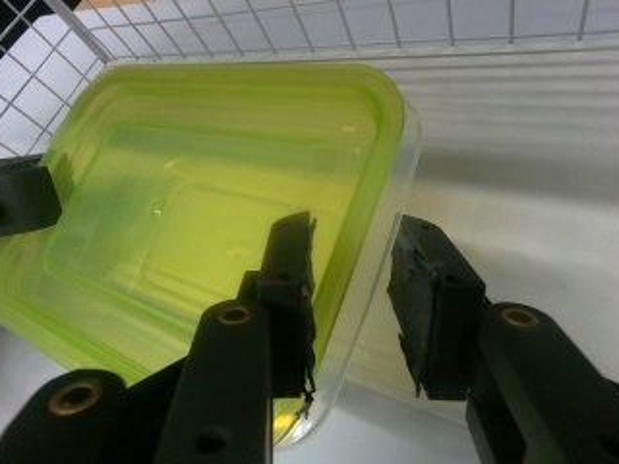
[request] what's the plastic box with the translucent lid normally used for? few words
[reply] storing food
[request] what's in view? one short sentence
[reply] A clear plastic container with a green lid, a white wire basket and black gripper fingers.
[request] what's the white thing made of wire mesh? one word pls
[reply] Basket
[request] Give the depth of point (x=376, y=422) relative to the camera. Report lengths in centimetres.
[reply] approximately 14.2 cm
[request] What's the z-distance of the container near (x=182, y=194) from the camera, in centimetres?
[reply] approximately 16.8 cm
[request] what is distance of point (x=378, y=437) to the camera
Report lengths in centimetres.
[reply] approximately 14.0 cm
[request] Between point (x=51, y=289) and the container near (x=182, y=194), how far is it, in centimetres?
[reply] approximately 6.4 cm
